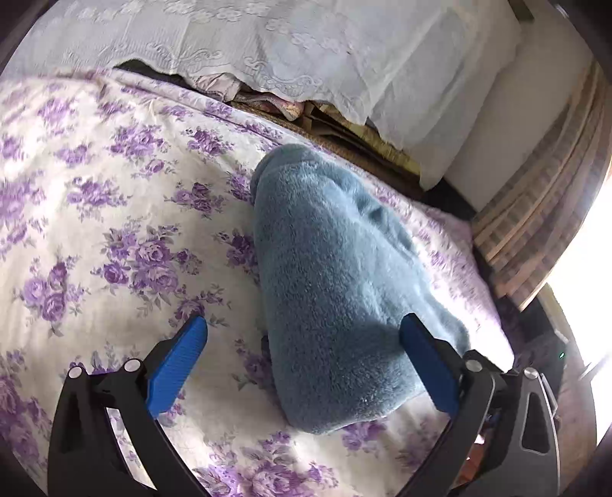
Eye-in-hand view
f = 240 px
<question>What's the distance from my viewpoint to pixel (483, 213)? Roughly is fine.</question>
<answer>approximately 24 in</answer>
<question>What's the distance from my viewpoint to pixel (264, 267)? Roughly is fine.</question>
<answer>approximately 6 in</answer>
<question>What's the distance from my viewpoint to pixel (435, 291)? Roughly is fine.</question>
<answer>approximately 15 in</answer>
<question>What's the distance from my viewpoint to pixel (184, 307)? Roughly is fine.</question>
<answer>approximately 5 in</answer>
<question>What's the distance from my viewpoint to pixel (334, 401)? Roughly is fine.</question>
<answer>approximately 3 in</answer>
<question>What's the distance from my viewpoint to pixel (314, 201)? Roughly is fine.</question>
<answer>approximately 6 in</answer>
